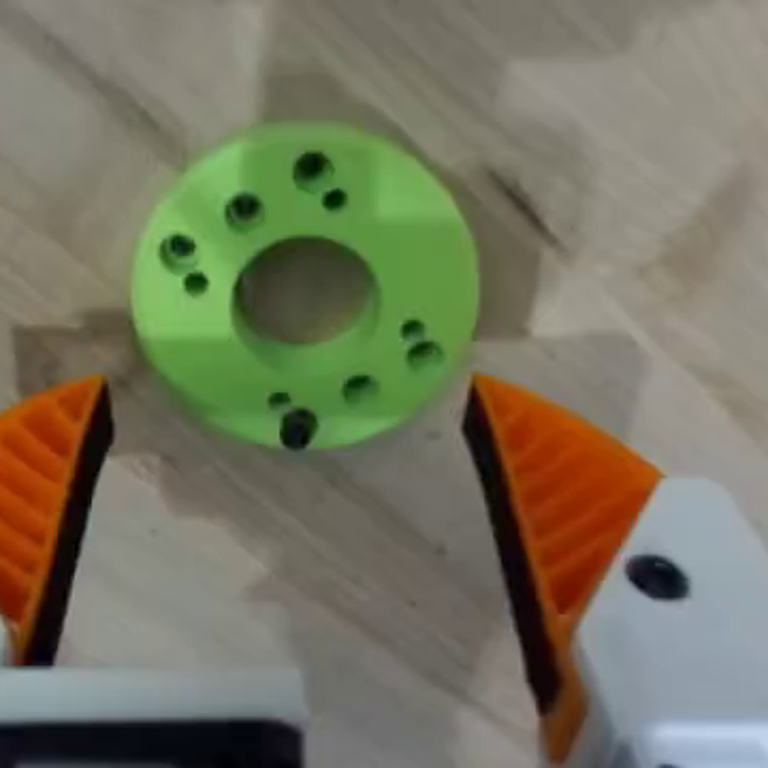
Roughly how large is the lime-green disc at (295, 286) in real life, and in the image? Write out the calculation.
Physical size ≈ 8.6 cm
Endpoints: (133, 286), (476, 286)
Apparent size = 476 - 133 = 343 px
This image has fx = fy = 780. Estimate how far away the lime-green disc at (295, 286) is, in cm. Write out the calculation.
Distance from the camera = focal length × physical size / apparent size = 780 × 8.6 / 343 = 19.6 cm
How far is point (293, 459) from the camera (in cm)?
23.9
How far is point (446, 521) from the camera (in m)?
0.250
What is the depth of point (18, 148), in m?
0.198
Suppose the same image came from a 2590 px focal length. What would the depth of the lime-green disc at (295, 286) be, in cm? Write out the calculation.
Distance from the camera = focal length × physical size / apparent size = 2590 × 8.6 / 343 = 64.9 cm
